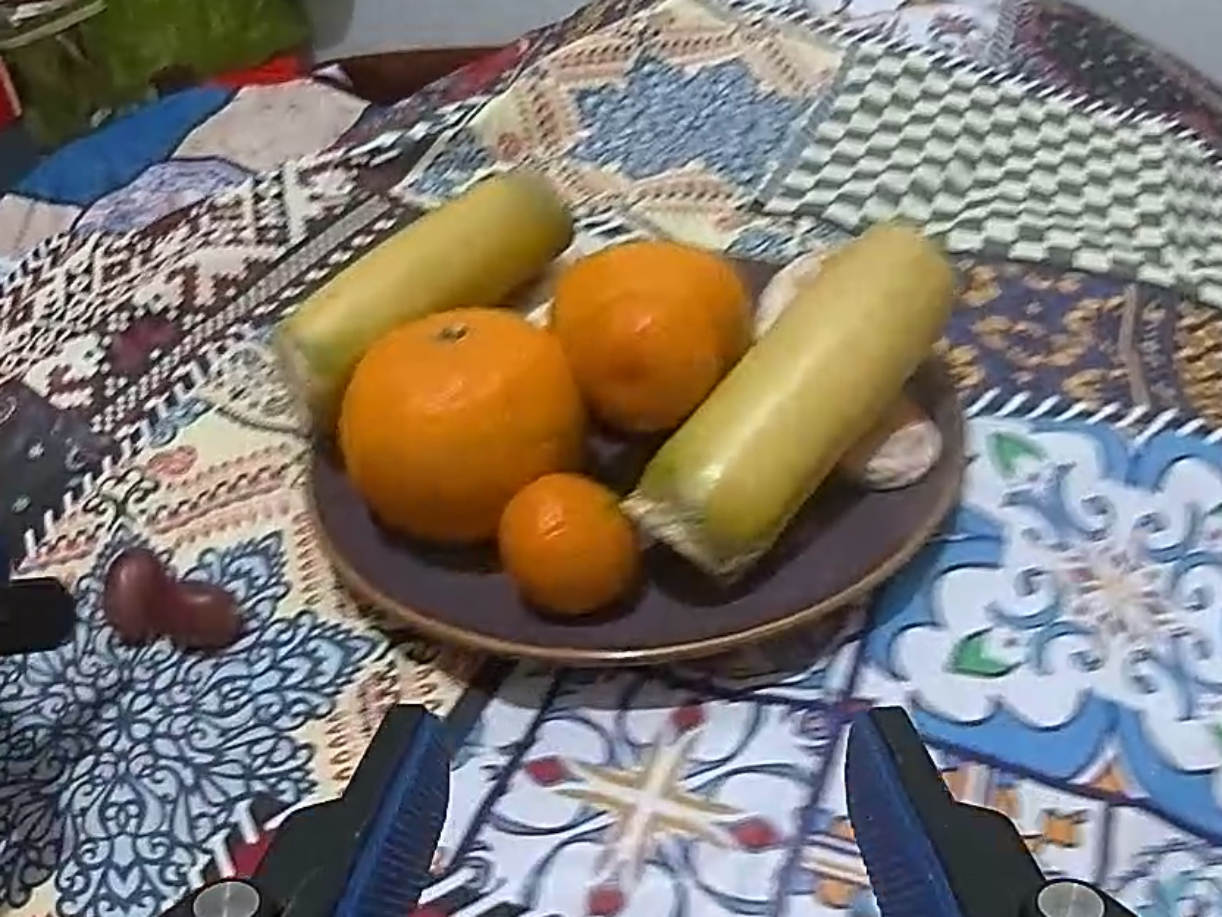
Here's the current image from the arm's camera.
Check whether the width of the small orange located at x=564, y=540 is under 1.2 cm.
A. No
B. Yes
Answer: A
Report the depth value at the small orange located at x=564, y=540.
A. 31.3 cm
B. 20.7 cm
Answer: B
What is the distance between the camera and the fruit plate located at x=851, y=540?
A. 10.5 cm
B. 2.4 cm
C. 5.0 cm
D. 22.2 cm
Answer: D
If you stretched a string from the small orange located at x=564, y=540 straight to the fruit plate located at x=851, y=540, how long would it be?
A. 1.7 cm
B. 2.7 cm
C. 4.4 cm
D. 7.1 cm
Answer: D
